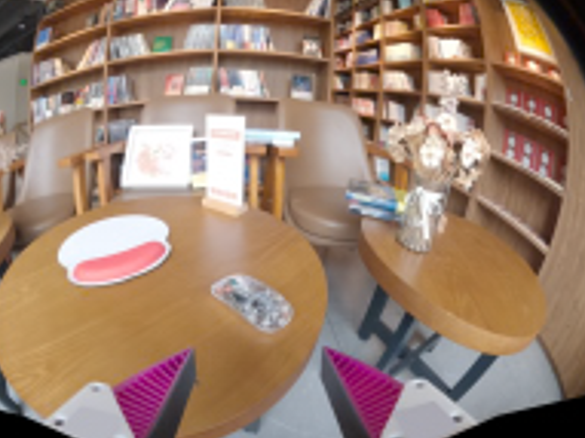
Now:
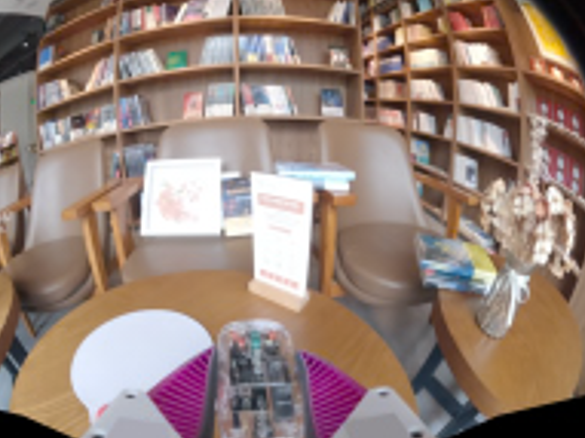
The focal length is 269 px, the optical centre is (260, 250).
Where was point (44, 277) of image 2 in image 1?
[34, 219]
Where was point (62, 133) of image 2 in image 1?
[53, 108]
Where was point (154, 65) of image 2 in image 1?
[142, 49]
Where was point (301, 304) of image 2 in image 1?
[239, 212]
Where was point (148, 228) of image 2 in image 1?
[127, 180]
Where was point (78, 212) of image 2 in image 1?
[71, 161]
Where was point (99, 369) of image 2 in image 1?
[81, 247]
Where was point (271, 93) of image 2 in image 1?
[245, 77]
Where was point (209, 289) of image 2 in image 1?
[172, 205]
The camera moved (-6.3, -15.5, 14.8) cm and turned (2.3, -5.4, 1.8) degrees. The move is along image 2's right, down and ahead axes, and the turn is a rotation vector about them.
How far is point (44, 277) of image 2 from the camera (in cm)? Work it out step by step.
Same point in image 1: (34, 219)
Lens distortion: too large to triangulate
Depth by eye ≈ 69.6 cm
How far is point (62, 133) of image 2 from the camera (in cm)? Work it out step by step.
Same point in image 1: (53, 108)
Lens distortion: too large to triangulate
Depth by eye ≈ 159.1 cm
